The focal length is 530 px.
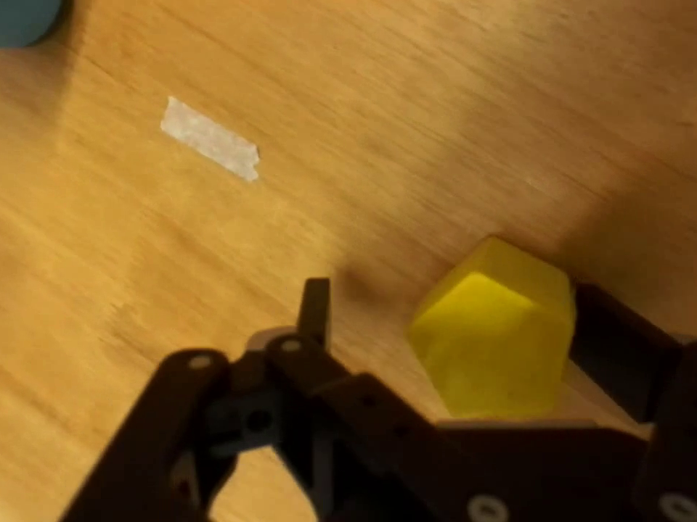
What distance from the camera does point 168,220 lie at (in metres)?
0.22

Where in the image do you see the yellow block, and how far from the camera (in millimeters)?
[498, 340], 139 millimeters

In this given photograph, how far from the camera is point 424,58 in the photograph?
0.545ft

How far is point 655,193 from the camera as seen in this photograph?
15.1cm

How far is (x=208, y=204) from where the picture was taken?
21.0 centimetres

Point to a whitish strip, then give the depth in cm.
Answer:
[210,138], 20.1 cm

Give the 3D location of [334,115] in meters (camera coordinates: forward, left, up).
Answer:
(0.183, 0.005, 0.050)

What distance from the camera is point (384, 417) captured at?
0.09m

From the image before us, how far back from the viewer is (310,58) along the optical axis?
7.09 inches

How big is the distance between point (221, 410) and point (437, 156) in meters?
0.10

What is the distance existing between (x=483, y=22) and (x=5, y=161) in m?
0.21

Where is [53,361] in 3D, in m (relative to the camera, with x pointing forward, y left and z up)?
(0.261, 0.143, -0.049)

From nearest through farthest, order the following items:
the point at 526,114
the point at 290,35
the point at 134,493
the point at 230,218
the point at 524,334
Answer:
the point at 134,493, the point at 524,334, the point at 526,114, the point at 290,35, the point at 230,218

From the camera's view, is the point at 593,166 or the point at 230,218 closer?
the point at 593,166

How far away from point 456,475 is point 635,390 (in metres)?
0.08

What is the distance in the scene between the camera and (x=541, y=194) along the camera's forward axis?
16.3cm

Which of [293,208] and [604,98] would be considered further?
[293,208]

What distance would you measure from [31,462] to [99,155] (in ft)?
0.58

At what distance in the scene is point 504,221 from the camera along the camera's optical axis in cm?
16.9
